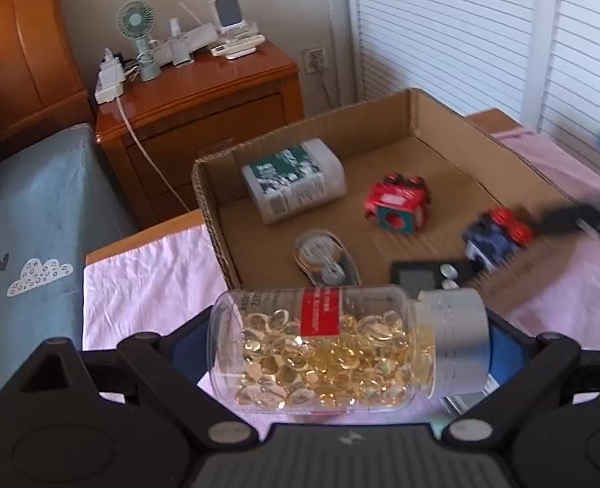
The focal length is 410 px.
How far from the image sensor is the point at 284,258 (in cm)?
35.3

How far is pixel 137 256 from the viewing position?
405 mm

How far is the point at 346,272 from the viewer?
316 millimetres

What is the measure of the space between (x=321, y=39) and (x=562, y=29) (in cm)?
89.2

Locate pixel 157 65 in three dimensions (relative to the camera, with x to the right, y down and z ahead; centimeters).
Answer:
(-37.4, -44.2, 92.8)

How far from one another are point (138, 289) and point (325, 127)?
0.807 feet

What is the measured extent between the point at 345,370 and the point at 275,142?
309 mm

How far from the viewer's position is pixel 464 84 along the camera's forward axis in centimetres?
83.7

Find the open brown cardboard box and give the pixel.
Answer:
(215, 197)

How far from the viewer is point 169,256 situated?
1.298 ft

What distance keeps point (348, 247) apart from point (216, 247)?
11.6 centimetres

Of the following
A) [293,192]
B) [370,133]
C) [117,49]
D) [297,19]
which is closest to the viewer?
[293,192]

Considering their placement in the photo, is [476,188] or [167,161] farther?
[167,161]

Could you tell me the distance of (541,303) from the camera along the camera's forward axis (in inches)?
11.28

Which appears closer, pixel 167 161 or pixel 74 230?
pixel 74 230

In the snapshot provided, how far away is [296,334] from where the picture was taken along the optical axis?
0.399 ft

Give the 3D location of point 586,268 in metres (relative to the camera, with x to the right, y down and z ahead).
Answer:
(0.250, 0.026, 0.297)

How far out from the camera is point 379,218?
34.5 centimetres
